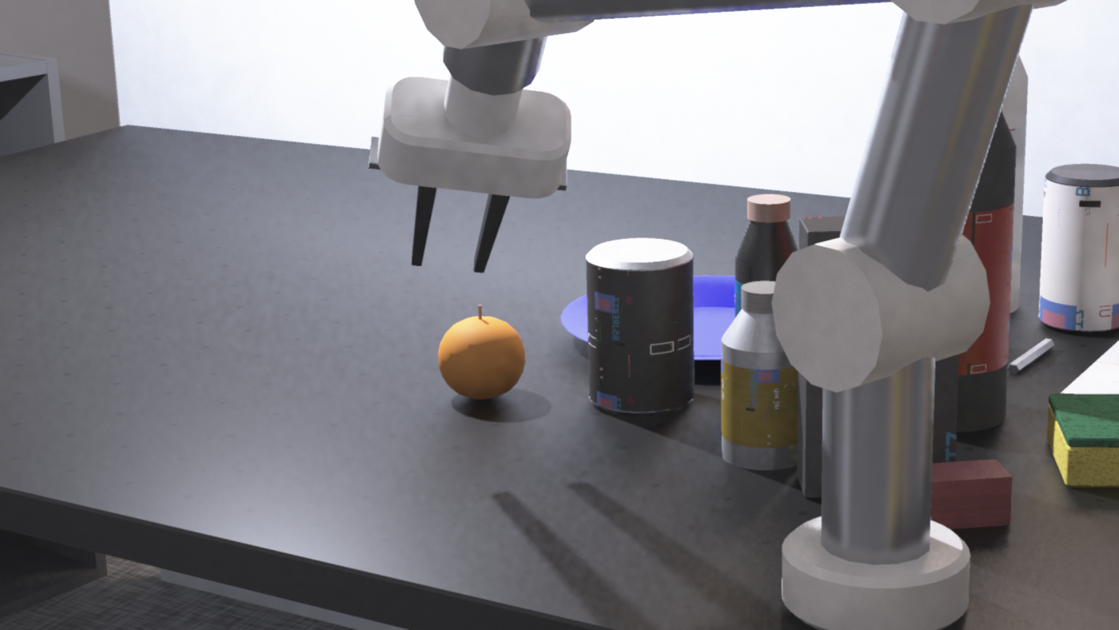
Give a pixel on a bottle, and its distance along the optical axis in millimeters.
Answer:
(758, 388), 1243 millimeters

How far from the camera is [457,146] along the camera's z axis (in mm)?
1176

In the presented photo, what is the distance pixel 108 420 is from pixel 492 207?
335 mm

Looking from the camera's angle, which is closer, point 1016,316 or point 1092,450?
point 1092,450

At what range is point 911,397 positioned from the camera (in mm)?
1003

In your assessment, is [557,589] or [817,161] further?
[817,161]

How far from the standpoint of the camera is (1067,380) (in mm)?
1412

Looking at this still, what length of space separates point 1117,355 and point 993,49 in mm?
567

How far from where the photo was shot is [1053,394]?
128.5cm

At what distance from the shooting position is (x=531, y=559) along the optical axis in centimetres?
113.1

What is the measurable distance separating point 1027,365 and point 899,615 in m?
0.477

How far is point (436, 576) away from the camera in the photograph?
1.111 metres

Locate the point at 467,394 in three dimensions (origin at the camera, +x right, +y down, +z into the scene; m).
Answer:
(-0.064, 0.056, 1.392)

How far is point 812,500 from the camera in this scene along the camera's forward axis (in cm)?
120.7

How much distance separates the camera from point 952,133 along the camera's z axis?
3.066 feet

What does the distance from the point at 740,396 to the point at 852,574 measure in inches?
9.91

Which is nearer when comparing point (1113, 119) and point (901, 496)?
point (901, 496)

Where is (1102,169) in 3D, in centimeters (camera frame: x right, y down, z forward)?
(41.7, -11.2, 151.6)
